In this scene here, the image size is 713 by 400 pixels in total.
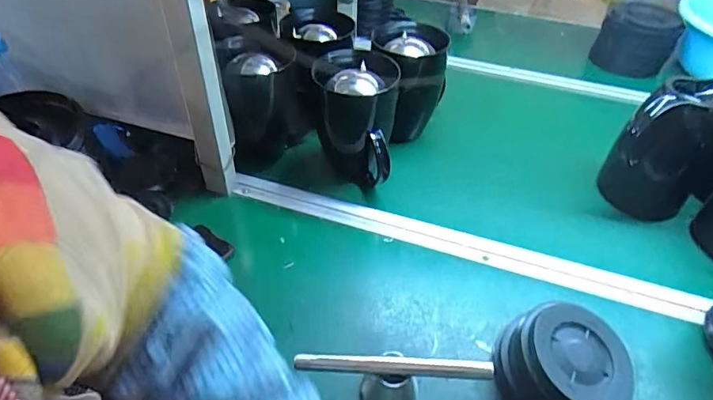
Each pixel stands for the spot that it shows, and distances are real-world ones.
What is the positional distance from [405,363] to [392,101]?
353 mm

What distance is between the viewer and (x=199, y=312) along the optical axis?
0.339m

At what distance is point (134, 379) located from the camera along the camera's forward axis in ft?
1.047

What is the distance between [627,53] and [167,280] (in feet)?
3.870

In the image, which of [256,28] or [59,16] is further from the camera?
[256,28]

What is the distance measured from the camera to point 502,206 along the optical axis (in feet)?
3.000

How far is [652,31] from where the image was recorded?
1061 millimetres

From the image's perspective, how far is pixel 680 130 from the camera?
0.675 meters

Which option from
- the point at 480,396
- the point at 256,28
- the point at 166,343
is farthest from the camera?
the point at 256,28

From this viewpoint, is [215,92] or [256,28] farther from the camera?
[256,28]

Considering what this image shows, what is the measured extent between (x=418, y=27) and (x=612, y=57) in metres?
0.616

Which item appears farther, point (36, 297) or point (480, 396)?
point (480, 396)

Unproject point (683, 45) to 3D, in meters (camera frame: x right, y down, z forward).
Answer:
(0.741, -0.351, 1.056)

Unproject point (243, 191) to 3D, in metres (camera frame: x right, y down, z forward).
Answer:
(-0.182, -0.014, 0.765)

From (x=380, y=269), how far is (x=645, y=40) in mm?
891

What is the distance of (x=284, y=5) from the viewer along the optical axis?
1.211 meters

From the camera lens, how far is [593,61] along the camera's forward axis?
117.2 centimetres

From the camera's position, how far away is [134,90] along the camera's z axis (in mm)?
734

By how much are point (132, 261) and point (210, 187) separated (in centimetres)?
46.2

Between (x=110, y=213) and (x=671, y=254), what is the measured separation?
2.692 feet

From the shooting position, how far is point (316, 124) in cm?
89.1

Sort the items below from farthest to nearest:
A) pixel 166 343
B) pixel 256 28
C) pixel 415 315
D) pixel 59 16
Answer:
1. pixel 256 28
2. pixel 59 16
3. pixel 415 315
4. pixel 166 343

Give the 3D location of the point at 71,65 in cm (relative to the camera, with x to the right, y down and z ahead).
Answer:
(-44.9, -21.3, 74.0)
